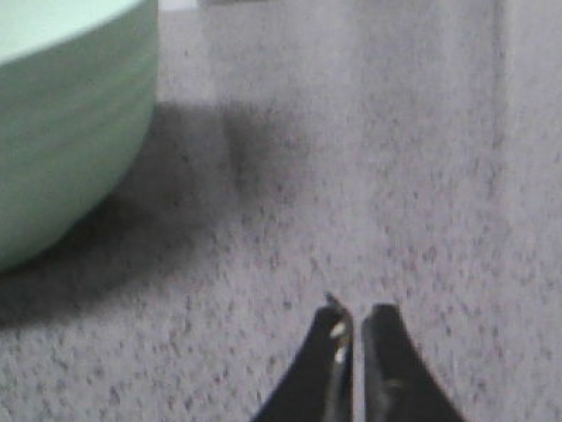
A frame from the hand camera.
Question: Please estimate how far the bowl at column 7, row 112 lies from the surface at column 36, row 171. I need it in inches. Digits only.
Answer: 1.0

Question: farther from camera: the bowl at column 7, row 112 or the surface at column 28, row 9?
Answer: surface at column 28, row 9

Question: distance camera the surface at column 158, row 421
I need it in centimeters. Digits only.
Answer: 21.3

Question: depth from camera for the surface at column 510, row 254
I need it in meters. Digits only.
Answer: 0.253

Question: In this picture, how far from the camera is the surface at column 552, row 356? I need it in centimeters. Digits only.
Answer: 20.8

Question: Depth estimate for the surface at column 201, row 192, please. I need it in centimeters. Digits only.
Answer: 32.8

